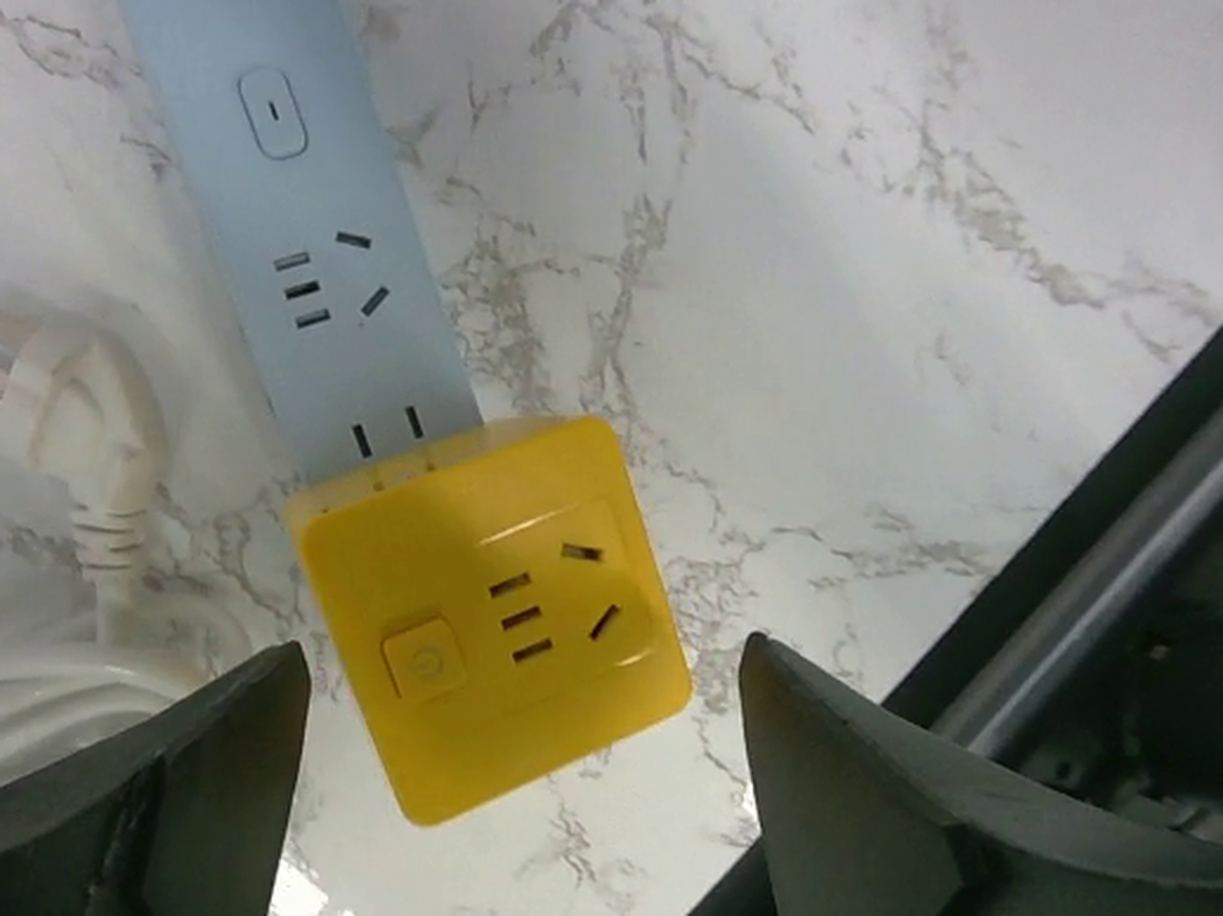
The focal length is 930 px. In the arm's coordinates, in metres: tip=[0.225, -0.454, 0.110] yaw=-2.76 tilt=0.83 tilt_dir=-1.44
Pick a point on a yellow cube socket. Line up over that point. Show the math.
Yellow cube socket: pixel (494, 605)
Where the gripper would land: (501, 652)
Error right in the picture ≈ -0.001 m
Error up in the picture ≈ 0.008 m
Picture right, in the arm's axes = (cos(yaw), sin(yaw)) = (cos(-2.76), sin(-2.76)) = (-0.928, -0.372)
Picture up, in the arm's axes = (-sin(yaw), cos(yaw)) = (0.372, -0.928)
Move = error right * picture right + error up * picture up = -0.001 * (-0.928, -0.372) + 0.008 * (0.372, -0.928) = (0.004, -0.007) m
New position = tip + move = (0.225, -0.454) + (0.004, -0.007) = (0.229, -0.461) m
Length of the move = sqrt(0.004^2 + (-0.007)^2) = 0.008 m
Lined up already (within 0.02 m)? 0.008 < 0.02, so yes
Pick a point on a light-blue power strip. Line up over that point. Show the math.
Light-blue power strip: pixel (317, 218)
Where the gripper would land: (501, 652)
Error right in the picture ≈ -0.027 m
Error up in the picture ≈ 0.086 m
Picture right, in the arm's axes = (cos(yaw), sin(yaw)) = (cos(-2.76), sin(-2.76)) = (-0.928, -0.372)
Picture up, in the arm's axes = (-sin(yaw), cos(yaw)) = (0.372, -0.928)
Move = error right * picture right + error up * picture up = -0.027 * (-0.928, -0.372) + 0.086 * (0.372, -0.928) = (0.057, -0.070) m
New position = tip + move = (0.225, -0.454) + (0.057, -0.070) = (0.282, -0.524) m
Length of the move = sqrt(0.057^2 + (-0.070)^2) = 0.090 m
Lined up already (within 0.02 m)? 0.090 >= 0.02, so no
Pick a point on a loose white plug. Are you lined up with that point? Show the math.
Loose white plug: pixel (57, 416)
Where the gripper would land: (501, 652)
Error right in the picture ≈ -0.080 m
Error up in the picture ≈ 0.043 m
Picture right, in the arm's axes = (cos(yaw), sin(yaw)) = (cos(-2.76), sin(-2.76)) = (-0.928, -0.372)
Picture up, in the arm's axes = (-sin(yaw), cos(yaw)) = (0.372, -0.928)
Move = error right * picture right + error up * picture up = -0.080 * (-0.928, -0.372) + 0.043 * (0.372, -0.928) = (0.090, -0.010) m
New position = tip + move = (0.225, -0.454) + (0.090, -0.010) = (0.315, -0.464) m
Length of the move = sqrt(0.090^2 + (-0.010)^2) = 0.091 m
Lined up (within 0.02 m)? 0.091 >= 0.02, so no
